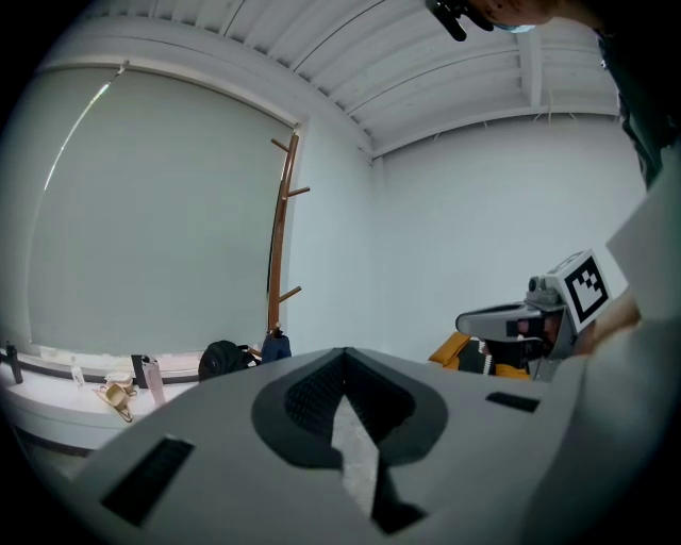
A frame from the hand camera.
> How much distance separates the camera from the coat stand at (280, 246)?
0.518 meters
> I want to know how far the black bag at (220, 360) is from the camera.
0.642 meters
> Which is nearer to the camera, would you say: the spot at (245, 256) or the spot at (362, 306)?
The spot at (245, 256)
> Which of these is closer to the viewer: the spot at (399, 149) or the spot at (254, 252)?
The spot at (254, 252)
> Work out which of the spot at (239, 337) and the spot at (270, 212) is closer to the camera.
The spot at (239, 337)
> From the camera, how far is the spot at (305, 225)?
1.087 meters
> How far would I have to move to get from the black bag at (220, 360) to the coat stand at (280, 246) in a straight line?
0.687 meters
